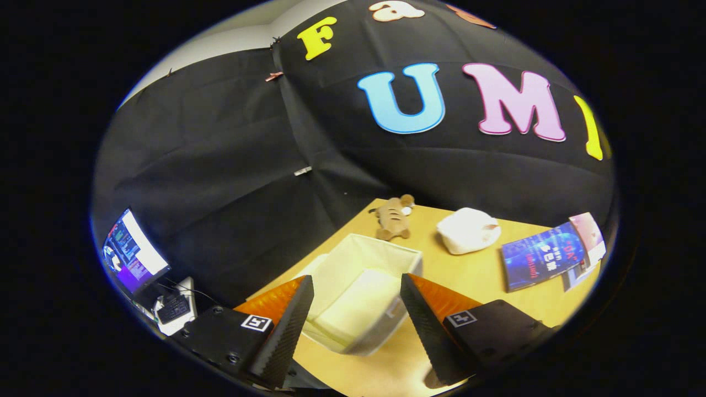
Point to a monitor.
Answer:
[132,253]

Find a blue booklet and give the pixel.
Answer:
(543,255)

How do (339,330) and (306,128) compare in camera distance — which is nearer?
(339,330)

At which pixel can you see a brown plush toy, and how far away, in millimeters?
[393,216], 622 millimeters

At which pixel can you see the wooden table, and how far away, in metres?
(474, 275), 0.371 metres

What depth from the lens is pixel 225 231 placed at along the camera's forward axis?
75.5 cm

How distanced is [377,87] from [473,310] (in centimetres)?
80.7

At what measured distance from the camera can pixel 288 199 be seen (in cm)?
98.2

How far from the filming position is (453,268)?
1.384ft

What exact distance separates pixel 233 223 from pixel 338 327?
2.572 feet

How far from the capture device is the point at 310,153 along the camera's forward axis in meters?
1.003

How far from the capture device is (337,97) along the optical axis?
28.69 inches

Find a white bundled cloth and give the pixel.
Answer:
(468, 230)

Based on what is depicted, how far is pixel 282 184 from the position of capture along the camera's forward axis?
957mm

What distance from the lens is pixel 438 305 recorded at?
87 millimetres

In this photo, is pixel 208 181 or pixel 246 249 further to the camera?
pixel 246 249

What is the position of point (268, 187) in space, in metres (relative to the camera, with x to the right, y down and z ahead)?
(-0.492, -0.116, 0.908)

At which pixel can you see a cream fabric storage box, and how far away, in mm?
(386, 255), 406 mm

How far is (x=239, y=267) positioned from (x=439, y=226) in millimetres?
1009

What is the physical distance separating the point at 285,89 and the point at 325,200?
2.947ft

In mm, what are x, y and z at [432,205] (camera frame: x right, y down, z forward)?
(330, -1, 758)

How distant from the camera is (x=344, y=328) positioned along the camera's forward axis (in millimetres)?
341

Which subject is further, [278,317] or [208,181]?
[208,181]
